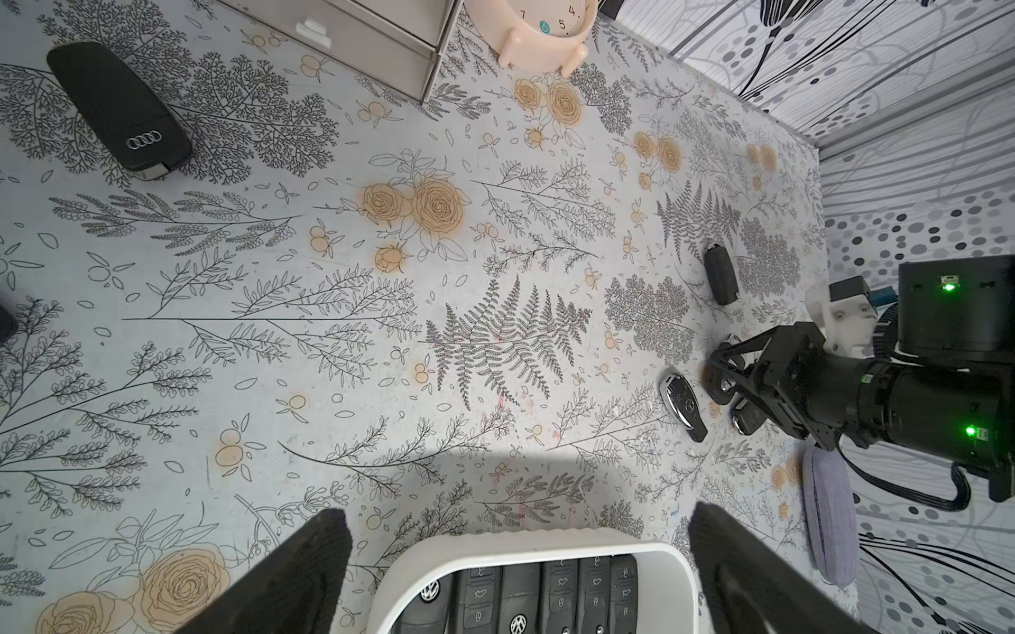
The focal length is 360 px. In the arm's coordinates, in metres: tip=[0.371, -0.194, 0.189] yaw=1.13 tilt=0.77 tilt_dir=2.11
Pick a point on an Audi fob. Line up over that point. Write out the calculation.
Audi fob: at (132, 122)
Spot straight below the gripper: (394, 430)
Error right in the image ≈ -0.145 m
Error up in the image ≈ 0.159 m
Image right, in the arm's axes = (cos(yaw), sin(yaw)) = (cos(1.13), sin(1.13)) = (0.427, 0.904)
Image up, in the arm's axes = (-sin(yaw), cos(yaw)) = (-0.904, 0.427)
Move = error right × image right + error up × image up = -0.145 × (0.427, 0.904) + 0.159 × (-0.904, 0.427) = (-0.206, -0.063) m
Target = tip + move = (0.371, -0.194) + (-0.206, -0.063) = (0.165, -0.257) m
Length of the move = √((-0.206)² + (-0.063)²) = 0.215 m
Lined up already (within 0.02 m)? 0.215 ≥ 0.02, so no
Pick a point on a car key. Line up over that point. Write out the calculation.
Car key: at (558, 590)
Spot straight below the gripper: (394, 430)
Error right in the image ≈ 0.125 m
Error up in the image ≈ -0.119 m
Image right, in the arm's axes = (cos(yaw), sin(yaw)) = (cos(1.13), sin(1.13)) = (0.427, 0.904)
Image up, in the arm's axes = (-sin(yaw), cos(yaw)) = (-0.904, 0.427)
Move = error right × image right + error up × image up = 0.125 × (0.427, 0.904) + (-0.119) × (-0.904, 0.427) = (0.161, 0.062) m
Target = tip + move = (0.371, -0.194) + (0.161, 0.062) = (0.532, -0.132) m
Length of the move = √(0.161² + 0.062²) = 0.173 m
Lined up already (within 0.02 m)? 0.173 ≥ 0.02, so no
